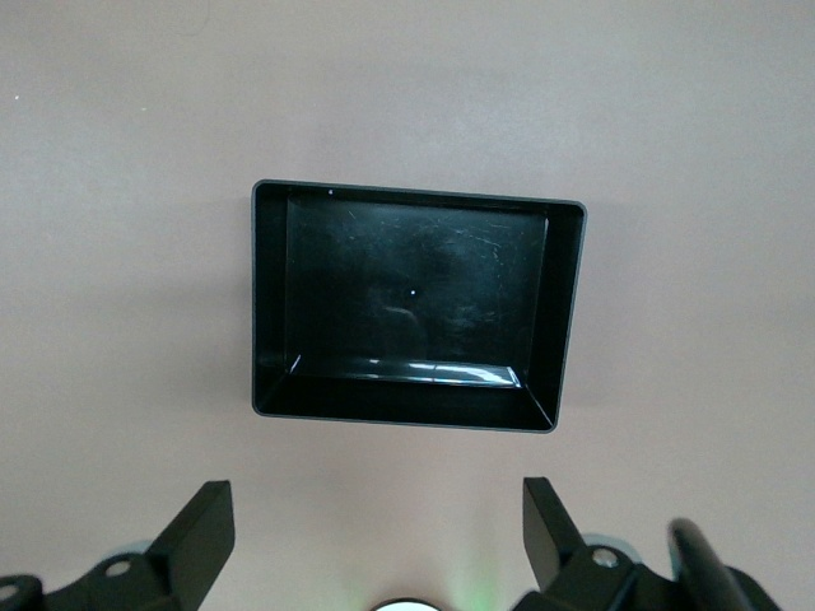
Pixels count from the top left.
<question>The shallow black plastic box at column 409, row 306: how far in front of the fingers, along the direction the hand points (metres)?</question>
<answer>0.43</answer>
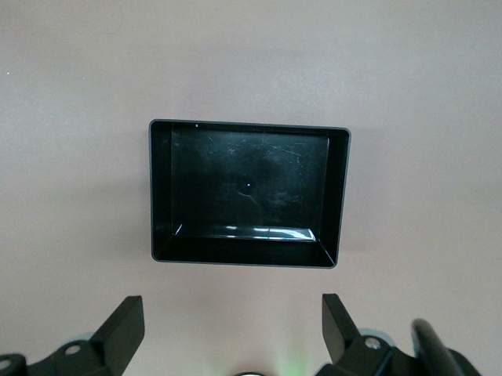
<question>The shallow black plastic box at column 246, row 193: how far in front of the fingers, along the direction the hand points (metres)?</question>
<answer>0.44</answer>
